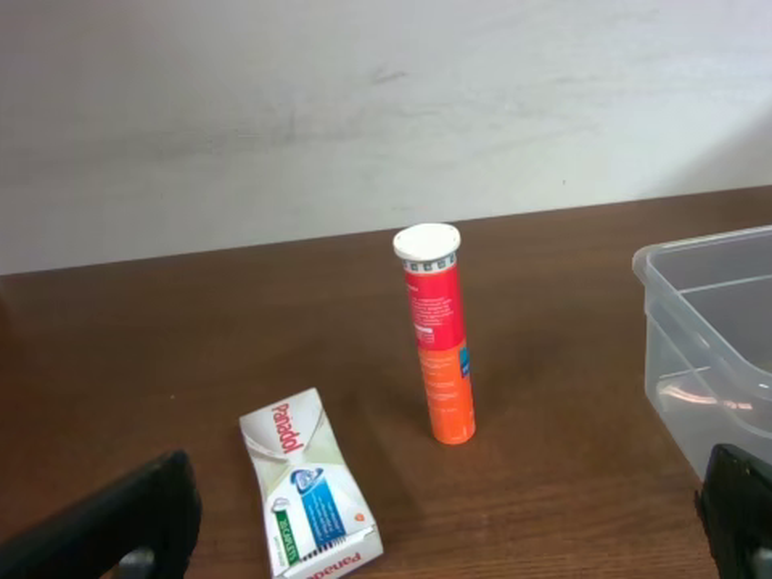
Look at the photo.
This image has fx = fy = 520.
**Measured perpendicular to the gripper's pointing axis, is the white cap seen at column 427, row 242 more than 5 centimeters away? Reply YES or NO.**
NO

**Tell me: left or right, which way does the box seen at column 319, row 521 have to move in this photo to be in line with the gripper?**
Right

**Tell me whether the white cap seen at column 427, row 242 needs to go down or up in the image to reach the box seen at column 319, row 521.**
Down

